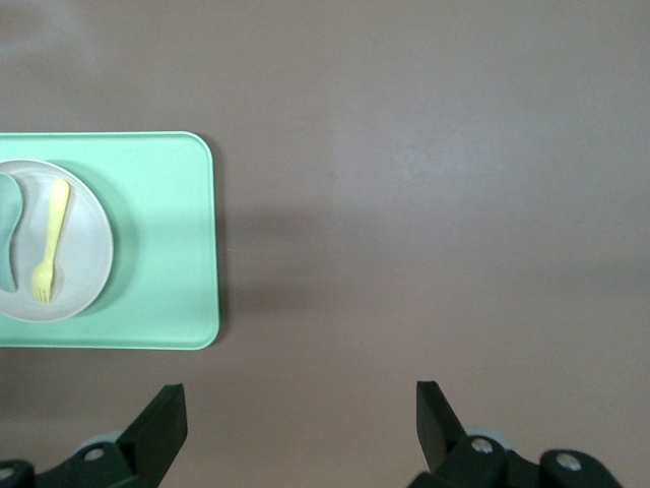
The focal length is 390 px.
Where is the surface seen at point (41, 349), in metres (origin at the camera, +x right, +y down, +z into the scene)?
(-0.376, 0.136, 0.511)

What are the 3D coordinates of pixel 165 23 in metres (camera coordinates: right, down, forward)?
(-0.186, -0.254, 0.446)

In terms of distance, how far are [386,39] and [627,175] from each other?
31.5 cm

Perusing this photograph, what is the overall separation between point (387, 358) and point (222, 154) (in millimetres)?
319

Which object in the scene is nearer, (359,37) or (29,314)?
(359,37)

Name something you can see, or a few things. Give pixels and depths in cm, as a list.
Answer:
- tray (161, 244): 48.0 cm

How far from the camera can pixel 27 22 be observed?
452 millimetres

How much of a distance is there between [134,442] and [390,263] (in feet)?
1.26

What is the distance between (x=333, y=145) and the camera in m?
0.46

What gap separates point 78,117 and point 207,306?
0.27 m

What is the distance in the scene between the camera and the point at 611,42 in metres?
0.43

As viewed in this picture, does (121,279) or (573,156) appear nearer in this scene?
(573,156)

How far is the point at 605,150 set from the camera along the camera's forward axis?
0.44 m

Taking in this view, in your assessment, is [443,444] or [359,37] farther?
[359,37]

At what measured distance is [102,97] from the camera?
1.511ft

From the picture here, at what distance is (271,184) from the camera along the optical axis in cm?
46.7

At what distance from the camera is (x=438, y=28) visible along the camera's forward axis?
43.3 centimetres

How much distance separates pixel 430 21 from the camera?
43.3 centimetres
